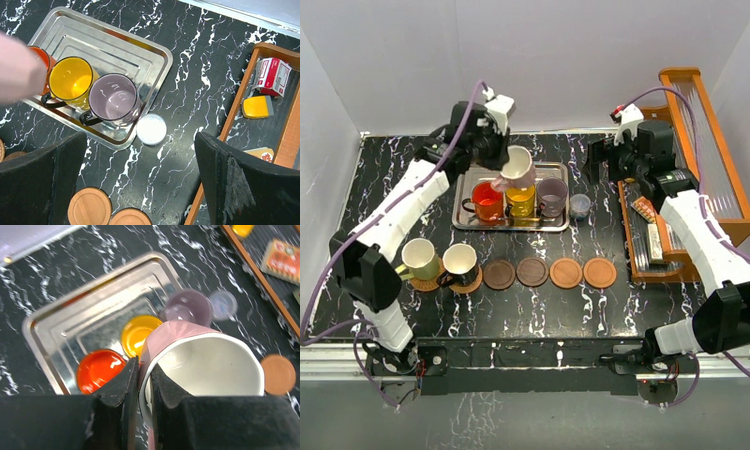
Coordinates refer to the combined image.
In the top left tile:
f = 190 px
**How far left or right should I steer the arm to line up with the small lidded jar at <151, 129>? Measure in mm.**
right by 12 millimetres

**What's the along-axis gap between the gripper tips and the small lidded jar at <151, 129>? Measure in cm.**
11.6 centimetres

